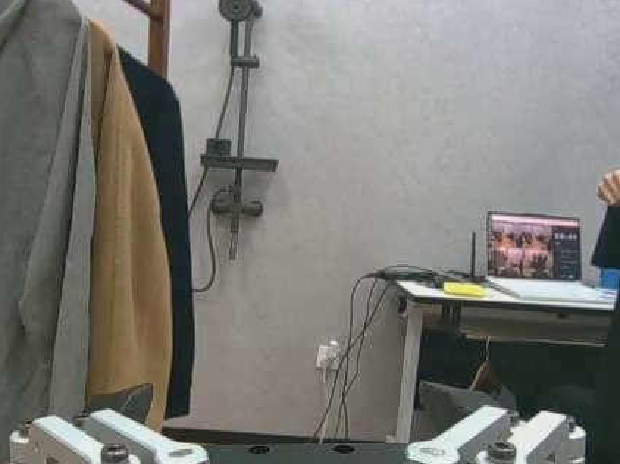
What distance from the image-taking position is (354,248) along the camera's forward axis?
2268 mm

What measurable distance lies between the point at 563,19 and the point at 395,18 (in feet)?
2.047

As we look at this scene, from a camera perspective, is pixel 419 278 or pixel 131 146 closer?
pixel 131 146

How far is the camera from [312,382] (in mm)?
2288

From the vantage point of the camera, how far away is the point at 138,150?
805 mm

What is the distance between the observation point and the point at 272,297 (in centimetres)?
225.3

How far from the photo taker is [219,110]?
2.192 m

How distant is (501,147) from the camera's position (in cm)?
228.7

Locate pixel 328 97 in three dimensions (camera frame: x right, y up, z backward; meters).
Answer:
(0.065, 0.504, -2.223)

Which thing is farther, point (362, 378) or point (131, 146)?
point (362, 378)

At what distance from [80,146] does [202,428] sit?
5.882 feet

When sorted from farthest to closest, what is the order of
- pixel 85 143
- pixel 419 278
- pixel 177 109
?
1. pixel 419 278
2. pixel 177 109
3. pixel 85 143

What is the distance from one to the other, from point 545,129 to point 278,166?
1.023 meters

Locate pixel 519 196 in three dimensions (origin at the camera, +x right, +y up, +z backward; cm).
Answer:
(79.7, 13.5, -230.5)

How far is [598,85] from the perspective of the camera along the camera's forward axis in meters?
2.301

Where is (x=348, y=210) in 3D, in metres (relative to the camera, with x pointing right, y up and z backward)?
(0.145, 0.080, -2.256)

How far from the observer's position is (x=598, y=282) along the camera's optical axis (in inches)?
85.27

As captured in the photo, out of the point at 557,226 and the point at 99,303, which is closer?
the point at 99,303

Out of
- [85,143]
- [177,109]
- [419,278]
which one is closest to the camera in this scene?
[85,143]

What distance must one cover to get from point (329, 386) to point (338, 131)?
999 millimetres

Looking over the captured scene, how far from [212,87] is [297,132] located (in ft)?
1.192

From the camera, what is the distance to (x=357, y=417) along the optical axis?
227.0 centimetres

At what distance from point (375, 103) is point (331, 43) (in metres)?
0.278
